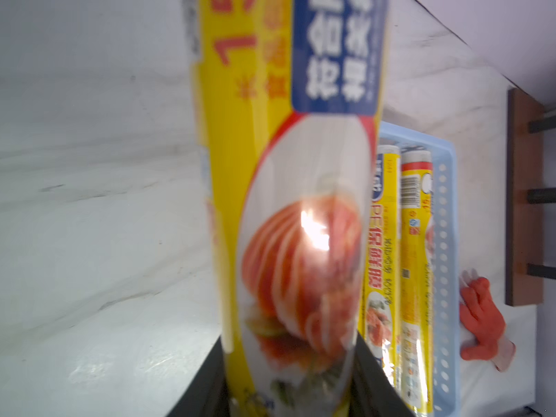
Q: Estimate depth: the spot at (x=60, y=315). Report lengths in centimeters. Return JSON.
A: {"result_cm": 21.6}
Q: Estimate depth: the spot at (x=65, y=156). Report lengths in centimeters. Return JSON.
A: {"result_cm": 22.1}
Q: Estimate depth: the spot at (x=438, y=265). Report lengths in centimeters. Return JSON.
A: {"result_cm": 31.2}
Q: Estimate depth: the spot at (x=87, y=375). Report lengths in centimeters. Return JSON.
A: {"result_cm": 22.1}
Q: Estimate depth: the spot at (x=229, y=391). Report lengths in centimeters. Return JSON.
A: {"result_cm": 6.9}
Q: Estimate depth: the spot at (x=121, y=78). Report lengths in centimeters. Return JSON.
A: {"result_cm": 23.7}
Q: How far do you reckon the spot at (x=87, y=375) is from the spot at (x=121, y=78)? Report lengths in centimeters. Return JSON.
A: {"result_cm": 25.7}
Q: Compute the depth of the spot at (x=383, y=387) in camera coordinates. Report lengths in centimeters. Return JSON.
A: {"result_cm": 6.1}
